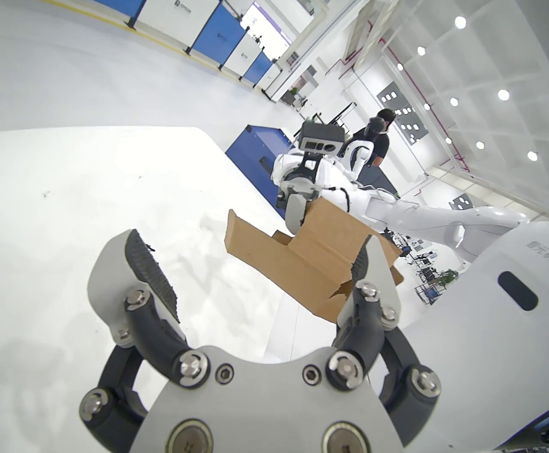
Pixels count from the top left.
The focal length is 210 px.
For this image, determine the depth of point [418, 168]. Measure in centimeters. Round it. 582 cm.
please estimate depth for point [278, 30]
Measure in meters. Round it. 4.89 m.
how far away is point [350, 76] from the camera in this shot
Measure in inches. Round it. 225 in.
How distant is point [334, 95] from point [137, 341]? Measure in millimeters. 7550 mm.
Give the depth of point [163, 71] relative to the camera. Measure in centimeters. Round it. 250 cm.
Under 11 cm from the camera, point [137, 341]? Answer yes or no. Yes.
